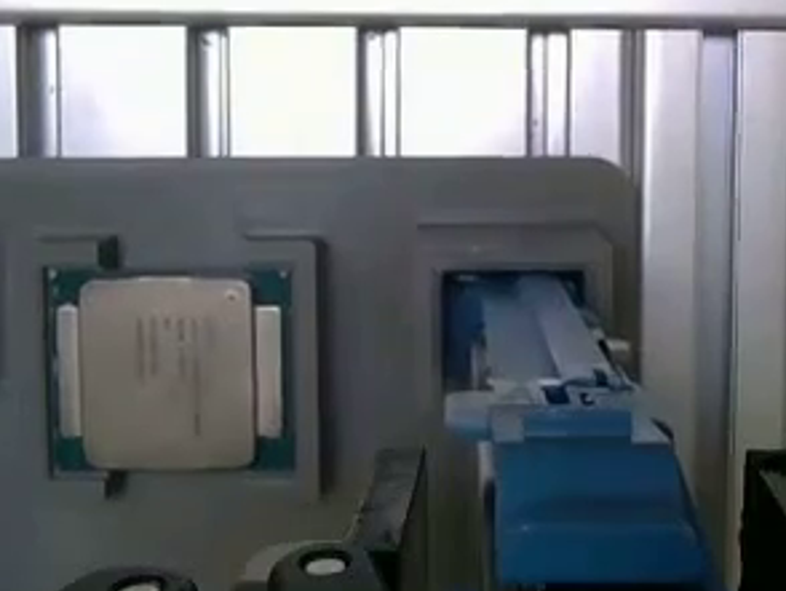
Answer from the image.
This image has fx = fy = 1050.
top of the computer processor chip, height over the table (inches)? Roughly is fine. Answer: 1 inch
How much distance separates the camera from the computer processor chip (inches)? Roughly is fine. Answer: 9 inches
